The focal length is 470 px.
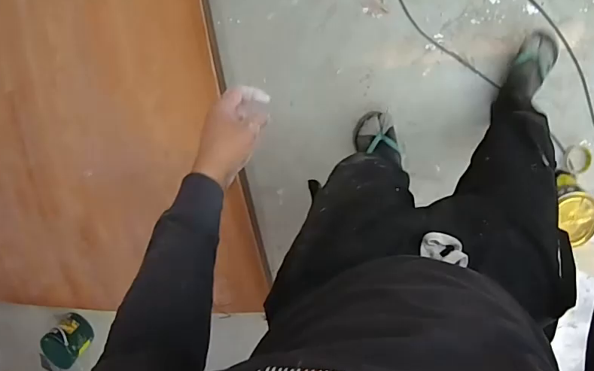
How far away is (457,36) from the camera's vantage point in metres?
1.141

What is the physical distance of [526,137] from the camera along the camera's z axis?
680mm

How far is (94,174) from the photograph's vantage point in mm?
1267

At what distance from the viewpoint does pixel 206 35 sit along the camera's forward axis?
1.057 m

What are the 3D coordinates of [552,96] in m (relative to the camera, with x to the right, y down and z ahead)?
(0.693, -0.237, 1.116)

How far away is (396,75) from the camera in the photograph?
121.0 centimetres

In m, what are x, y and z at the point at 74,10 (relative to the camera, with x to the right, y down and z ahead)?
(-0.608, -0.456, 1.086)

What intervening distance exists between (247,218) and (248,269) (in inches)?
5.82

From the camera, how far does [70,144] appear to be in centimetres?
124.3

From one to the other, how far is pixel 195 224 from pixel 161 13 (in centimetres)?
76.3

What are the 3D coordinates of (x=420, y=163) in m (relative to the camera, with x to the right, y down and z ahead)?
(0.342, -0.058, 1.263)

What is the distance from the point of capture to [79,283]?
4.728 ft

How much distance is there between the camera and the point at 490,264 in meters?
0.520

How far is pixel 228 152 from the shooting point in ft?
1.742
